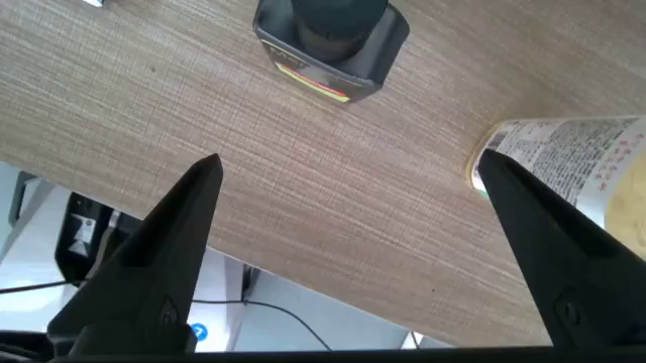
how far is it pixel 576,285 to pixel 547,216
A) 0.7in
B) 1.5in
A)
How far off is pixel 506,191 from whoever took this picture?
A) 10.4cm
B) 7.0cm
A)
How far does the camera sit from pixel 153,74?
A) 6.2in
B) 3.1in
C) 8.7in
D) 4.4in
C)
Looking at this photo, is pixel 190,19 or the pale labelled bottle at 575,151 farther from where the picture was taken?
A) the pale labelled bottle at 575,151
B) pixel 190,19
B)
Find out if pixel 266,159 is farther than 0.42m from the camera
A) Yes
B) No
B)
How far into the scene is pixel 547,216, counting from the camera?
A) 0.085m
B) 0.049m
A)
